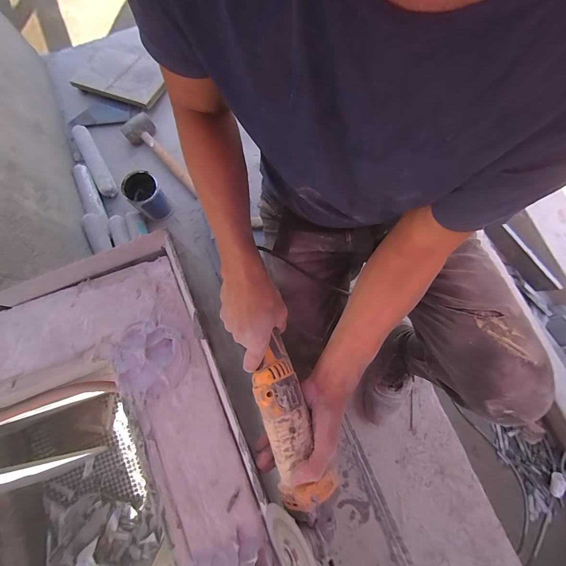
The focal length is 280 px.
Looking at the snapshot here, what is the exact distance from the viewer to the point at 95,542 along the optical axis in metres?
1.269

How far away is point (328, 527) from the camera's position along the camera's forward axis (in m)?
0.340

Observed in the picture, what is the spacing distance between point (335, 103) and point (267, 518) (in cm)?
49.0

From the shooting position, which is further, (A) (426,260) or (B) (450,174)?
(A) (426,260)

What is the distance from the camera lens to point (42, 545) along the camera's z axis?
52.06 inches

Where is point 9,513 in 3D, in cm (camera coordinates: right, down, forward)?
(-122.9, 103.6, 124.3)

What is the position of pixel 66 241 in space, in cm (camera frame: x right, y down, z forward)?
(-56.0, -10.6, 71.5)

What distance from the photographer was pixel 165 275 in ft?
1.484

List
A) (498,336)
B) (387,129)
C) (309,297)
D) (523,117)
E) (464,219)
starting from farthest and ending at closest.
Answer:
(309,297) > (498,336) > (464,219) > (387,129) > (523,117)

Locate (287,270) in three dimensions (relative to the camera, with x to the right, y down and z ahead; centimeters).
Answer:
(0.9, -2.4, 51.5)

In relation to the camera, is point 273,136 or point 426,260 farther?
point 426,260

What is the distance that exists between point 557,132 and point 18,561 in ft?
7.096

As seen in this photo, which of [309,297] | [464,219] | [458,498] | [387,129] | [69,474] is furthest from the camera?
[69,474]

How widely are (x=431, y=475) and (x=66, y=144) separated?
4.949 feet

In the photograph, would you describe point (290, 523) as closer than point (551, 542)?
Yes

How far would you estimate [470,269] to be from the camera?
37.2 centimetres

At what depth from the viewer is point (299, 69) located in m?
0.198

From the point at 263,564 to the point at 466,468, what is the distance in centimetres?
68.0

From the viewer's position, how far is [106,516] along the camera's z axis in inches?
53.66

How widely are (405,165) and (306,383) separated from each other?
30.4 centimetres

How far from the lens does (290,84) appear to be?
214 millimetres

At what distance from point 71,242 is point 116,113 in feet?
1.716

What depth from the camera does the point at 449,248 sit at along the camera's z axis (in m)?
0.332
